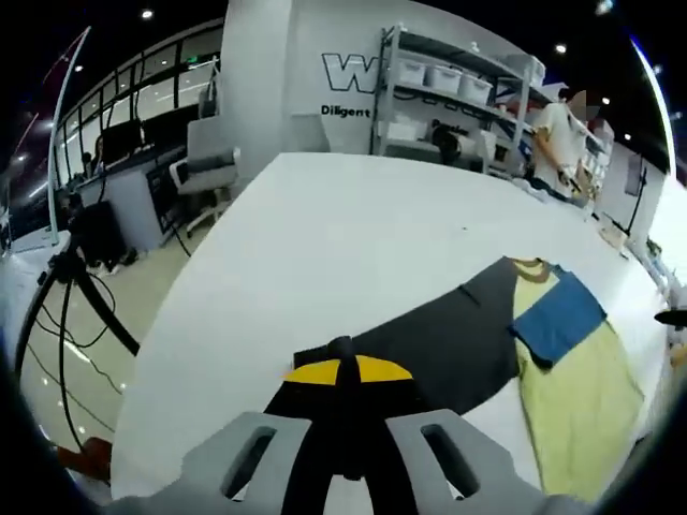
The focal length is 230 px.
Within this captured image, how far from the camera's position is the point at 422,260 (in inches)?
12.73

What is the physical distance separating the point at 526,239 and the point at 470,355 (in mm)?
405

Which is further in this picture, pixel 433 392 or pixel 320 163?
pixel 320 163

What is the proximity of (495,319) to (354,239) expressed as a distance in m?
0.233

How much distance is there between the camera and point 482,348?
198 millimetres

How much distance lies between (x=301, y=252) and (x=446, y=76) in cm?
214.1

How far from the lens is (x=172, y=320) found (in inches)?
7.74

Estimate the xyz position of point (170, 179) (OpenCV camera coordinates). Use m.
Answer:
(-1.438, -0.630, 1.343)

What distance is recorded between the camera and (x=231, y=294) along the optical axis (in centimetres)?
24.1

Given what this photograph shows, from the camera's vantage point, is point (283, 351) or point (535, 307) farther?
point (535, 307)

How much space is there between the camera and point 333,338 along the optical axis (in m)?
0.212

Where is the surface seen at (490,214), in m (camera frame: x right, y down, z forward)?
(0.375, -0.116, 0.512)

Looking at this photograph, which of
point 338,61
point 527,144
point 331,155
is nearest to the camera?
point 331,155

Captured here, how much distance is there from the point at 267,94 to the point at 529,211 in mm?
2258

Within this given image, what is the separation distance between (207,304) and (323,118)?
245.2 cm

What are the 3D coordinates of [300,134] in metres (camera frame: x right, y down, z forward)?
(-0.369, -0.941, 1.537)

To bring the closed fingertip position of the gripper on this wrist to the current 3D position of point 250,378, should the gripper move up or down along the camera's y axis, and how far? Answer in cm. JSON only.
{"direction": "down", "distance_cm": 5.5}

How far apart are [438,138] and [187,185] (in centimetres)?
230.2

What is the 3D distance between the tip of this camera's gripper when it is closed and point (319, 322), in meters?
0.106

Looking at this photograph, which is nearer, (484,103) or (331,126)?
(484,103)

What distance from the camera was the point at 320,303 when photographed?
0.246 metres

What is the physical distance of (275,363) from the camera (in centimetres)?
18.3

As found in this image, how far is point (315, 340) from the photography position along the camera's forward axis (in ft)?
0.679

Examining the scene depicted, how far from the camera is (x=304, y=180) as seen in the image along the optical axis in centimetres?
56.1

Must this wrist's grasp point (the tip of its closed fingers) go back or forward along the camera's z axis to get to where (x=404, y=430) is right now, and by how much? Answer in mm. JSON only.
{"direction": "back", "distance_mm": 75}

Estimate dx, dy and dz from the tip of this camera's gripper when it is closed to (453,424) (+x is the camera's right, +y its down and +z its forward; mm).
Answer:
(34, -1, -75)

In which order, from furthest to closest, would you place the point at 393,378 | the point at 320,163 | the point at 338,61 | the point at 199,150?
the point at 338,61, the point at 199,150, the point at 320,163, the point at 393,378
